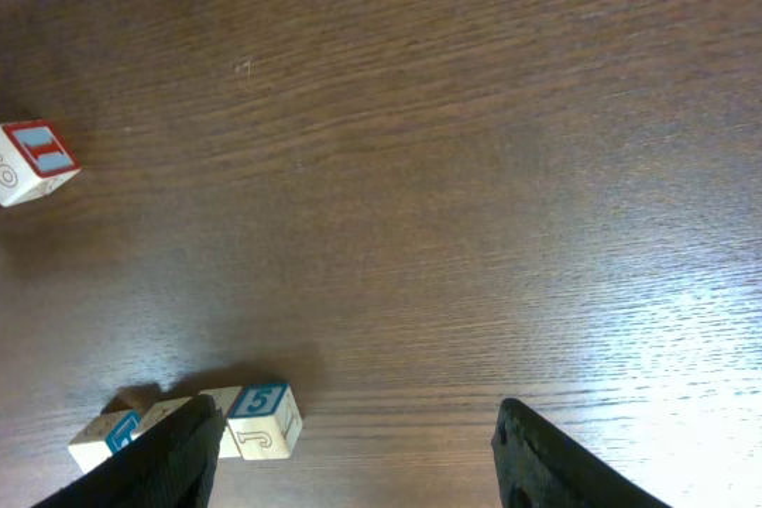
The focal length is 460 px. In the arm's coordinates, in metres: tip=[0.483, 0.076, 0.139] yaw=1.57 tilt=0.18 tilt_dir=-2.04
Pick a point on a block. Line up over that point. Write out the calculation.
Block: pixel (21, 161)
Spot straight below the gripper: (403, 225)
Offset right in the image ≈ -0.182 m
Offset up in the image ≈ 0.031 m
Image right, in the arm's axes = (cos(yaw), sin(yaw)) = (cos(1.57), sin(1.57)) = (0.001, 1.000)
Image up, in the arm's axes = (-sin(yaw), cos(yaw)) = (-1.000, 0.001)
Move = offset right × image right + offset up × image up = -0.182 × (0.001, 1.000) + 0.031 × (-1.000, 0.001) = (-0.031, -0.182) m
Goal = tip + move = (0.483, 0.076) + (-0.031, -0.182) = (0.452, -0.106) m
Distance to move = √((-0.031)² + (-0.182)²) = 0.185 m
Lined up already (within 0.02 m)? 0.185 ≥ 0.02, so no
